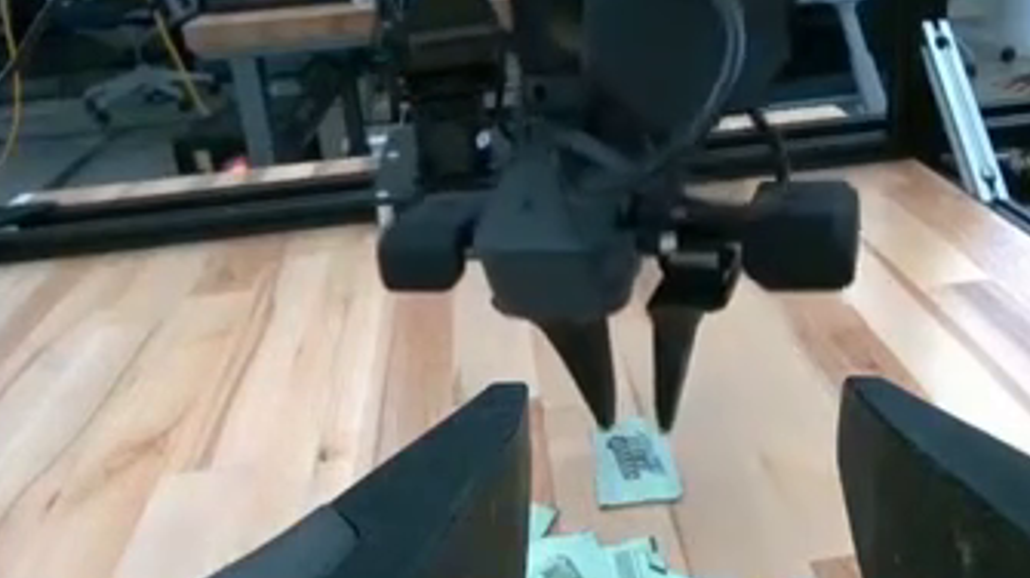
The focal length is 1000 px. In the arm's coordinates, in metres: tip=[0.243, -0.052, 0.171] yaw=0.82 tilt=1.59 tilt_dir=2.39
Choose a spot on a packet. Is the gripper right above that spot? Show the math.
Packet: at (641, 468)
Where the gripper would land: below the image
Offset right in the image ≈ -0.005 m
Offset up in the image ≈ 0.275 m
Image right, in the arm's axes = (cos(yaw), sin(yaw)) = (cos(0.82), sin(0.82)) = (0.682, 0.731)
Image up, in the arm's axes = (-sin(yaw), cos(yaw)) = (-0.731, 0.682)
Move = offset right * image right + offset up * image up = -0.005 * (0.682, 0.731) + 0.275 * (-0.731, 0.682) = (-0.204, 0.184) m
Goal = tip + move = (0.243, -0.052) + (-0.204, 0.184) = (0.039, 0.132) m
Distance to move = sqrt((-0.204)^2 + 0.184^2) = 0.275 m
Lined up (within 0.02 m)? 0.275 >= 0.02, so no
